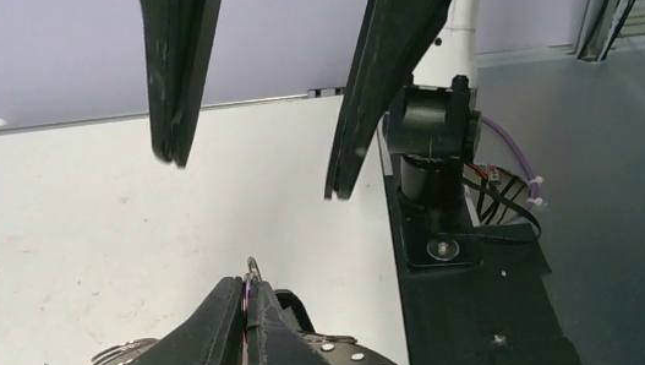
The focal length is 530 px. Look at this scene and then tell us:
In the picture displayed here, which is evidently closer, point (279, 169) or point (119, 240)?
point (119, 240)

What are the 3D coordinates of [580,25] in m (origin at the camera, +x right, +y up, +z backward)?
(0.346, 0.210, -0.774)

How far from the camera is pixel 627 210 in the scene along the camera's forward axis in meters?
0.56

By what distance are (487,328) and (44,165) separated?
2.019 ft

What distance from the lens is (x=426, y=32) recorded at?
5.65 inches

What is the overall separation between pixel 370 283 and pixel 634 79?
18.47 inches

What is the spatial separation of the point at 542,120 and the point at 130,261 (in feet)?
1.71

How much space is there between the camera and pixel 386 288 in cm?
51.0

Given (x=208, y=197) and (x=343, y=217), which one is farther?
(x=208, y=197)

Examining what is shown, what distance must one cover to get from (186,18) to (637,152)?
24.21 inches

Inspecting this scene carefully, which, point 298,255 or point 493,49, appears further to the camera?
point 493,49

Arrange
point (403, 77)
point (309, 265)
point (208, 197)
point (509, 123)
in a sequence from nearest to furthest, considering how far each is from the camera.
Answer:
point (403, 77) → point (309, 265) → point (208, 197) → point (509, 123)

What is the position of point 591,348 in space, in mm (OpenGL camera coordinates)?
(219, -136, -445)

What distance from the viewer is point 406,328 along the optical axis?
1.548ft

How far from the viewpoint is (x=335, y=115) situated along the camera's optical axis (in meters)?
0.74

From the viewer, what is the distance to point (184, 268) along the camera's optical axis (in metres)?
0.55

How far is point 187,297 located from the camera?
0.52m

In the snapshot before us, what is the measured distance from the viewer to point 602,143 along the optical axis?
0.64 meters

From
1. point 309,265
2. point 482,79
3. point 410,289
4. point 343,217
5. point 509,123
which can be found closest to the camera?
point 410,289

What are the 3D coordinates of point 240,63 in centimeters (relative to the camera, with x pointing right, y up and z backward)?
(-12.7, 18.1, -81.7)

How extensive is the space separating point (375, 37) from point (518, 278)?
1.371 ft

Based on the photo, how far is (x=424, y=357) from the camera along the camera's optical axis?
449mm

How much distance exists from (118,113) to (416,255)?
58.2cm
